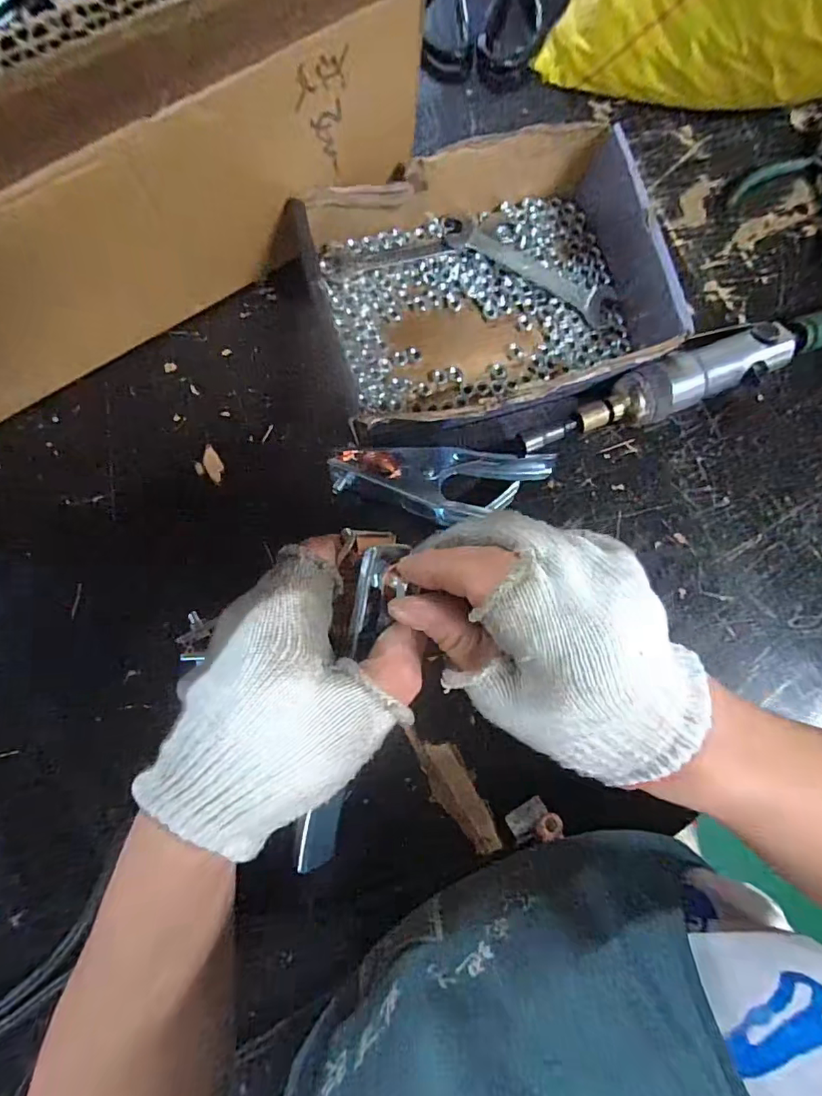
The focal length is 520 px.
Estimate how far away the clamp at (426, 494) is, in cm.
38.1
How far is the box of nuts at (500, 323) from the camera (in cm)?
38.8
